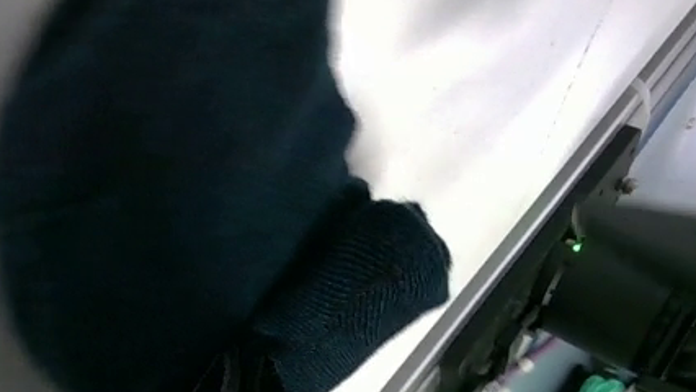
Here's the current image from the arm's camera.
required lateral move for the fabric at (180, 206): Left
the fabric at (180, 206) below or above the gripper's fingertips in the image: Above
